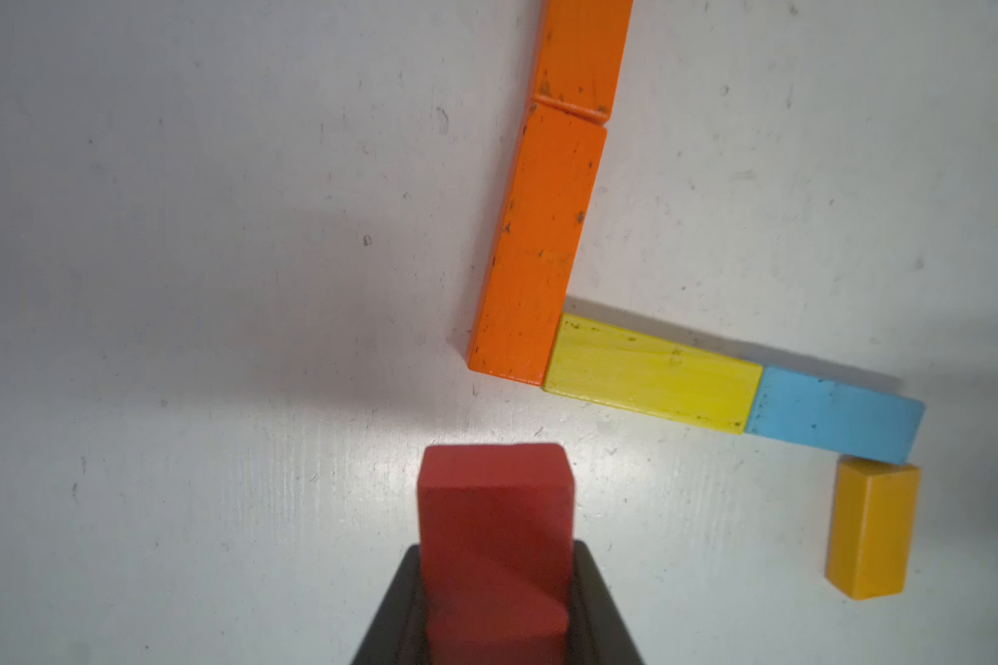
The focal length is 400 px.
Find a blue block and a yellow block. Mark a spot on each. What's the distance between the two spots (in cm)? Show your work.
Blue block: at (833, 410), depth: about 16.9 cm
Yellow block: at (650, 372), depth: about 15.6 cm
Gap across the image: about 8.4 cm
Depth gap = 16.9 - 15.6 = 1.3 cm
Total distance = sqrt(gap across the image^2 + depth gap^2) = sqrt(8.4^2 + 1.3^2) = 8.5 cm
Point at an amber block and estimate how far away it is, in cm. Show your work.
Location: (870, 529)
Edges: (864, 599), (880, 462)
Apparent span = sqrt((880 - 864)^2 + (599 - 462)^2) = 138 px
Real span: about 6.3 cm
Distance from the camera = focal length * real span / apparent span = 400 * 6.3 / 138 = 18.3 cm
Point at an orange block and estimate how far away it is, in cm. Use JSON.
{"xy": [535, 240], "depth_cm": 14.3}
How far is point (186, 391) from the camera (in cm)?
14.7
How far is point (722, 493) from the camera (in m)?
0.184
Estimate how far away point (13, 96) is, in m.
0.129
